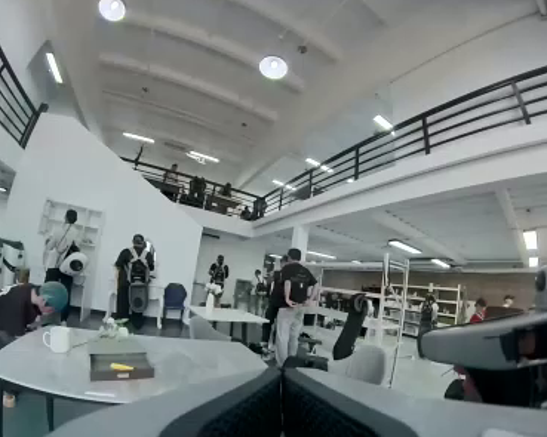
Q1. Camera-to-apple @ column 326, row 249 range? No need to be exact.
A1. I don't see an apple.

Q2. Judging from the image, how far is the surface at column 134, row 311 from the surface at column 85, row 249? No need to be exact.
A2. The straight-line distance between the surface at column 134, row 311 and the surface at column 85, row 249 is 150 cm.

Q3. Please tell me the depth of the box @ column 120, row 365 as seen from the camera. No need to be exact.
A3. The camera sees the box @ column 120, row 365 at a depth of 66 cm.

